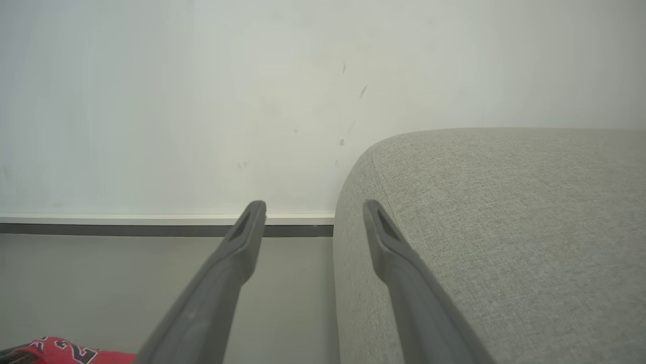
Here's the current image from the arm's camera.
proximity winner the surface at (173,47) vs the surface at (376,193): the surface at (376,193)
the surface at (550,205) depth from viewpoint: 17 cm
far object the surface at (479,311) vs the surface at (489,227): the surface at (489,227)
